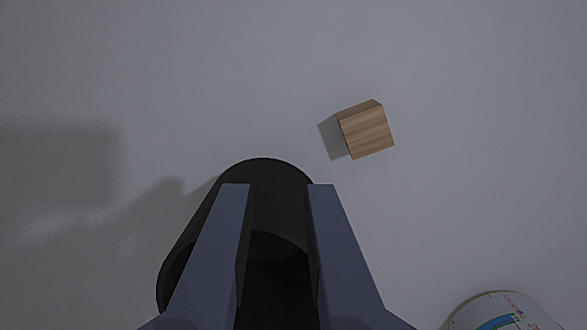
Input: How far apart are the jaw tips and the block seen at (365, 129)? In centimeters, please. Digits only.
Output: 9
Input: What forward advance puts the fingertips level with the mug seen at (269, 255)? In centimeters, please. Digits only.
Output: 10
